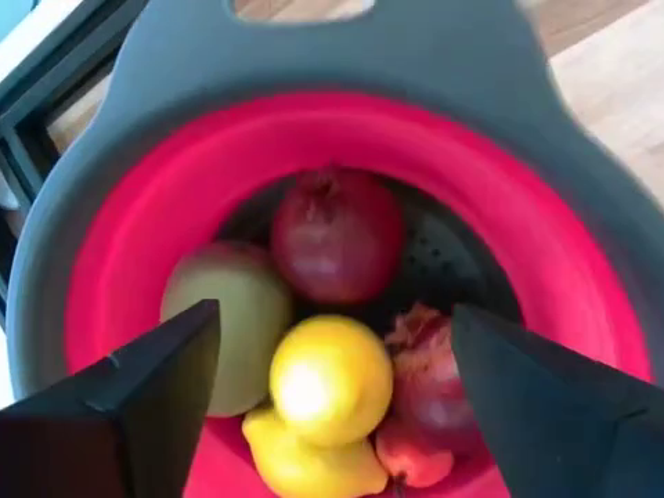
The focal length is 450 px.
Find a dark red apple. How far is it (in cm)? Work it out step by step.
Position in the image: (335, 237)
Edges: (338, 169), (338, 303)
Size in pixels = 303 - 169 = 134 px
Actual size ≈ 4.5 cm
Distance from the camera = focal length · actual size / size in pixels = 450 · 4.5 / 134 = 15.1 cm
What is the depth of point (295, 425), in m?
0.145
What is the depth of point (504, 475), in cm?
8.6
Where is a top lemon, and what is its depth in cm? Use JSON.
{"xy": [331, 381], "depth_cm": 13.9}
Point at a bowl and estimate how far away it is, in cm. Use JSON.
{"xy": [103, 249], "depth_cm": 15.6}
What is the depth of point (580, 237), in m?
0.110
